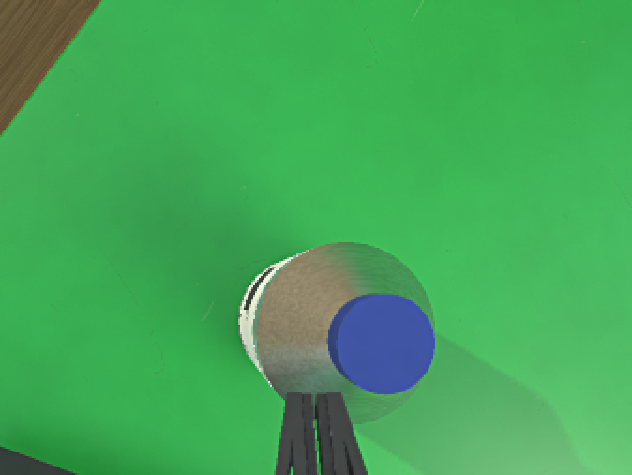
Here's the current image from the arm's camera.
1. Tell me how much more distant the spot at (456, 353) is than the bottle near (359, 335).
171 mm
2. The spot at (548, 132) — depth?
373 mm
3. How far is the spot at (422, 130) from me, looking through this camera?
358 mm
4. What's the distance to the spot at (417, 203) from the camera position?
353 mm
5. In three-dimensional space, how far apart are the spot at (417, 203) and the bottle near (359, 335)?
187 mm
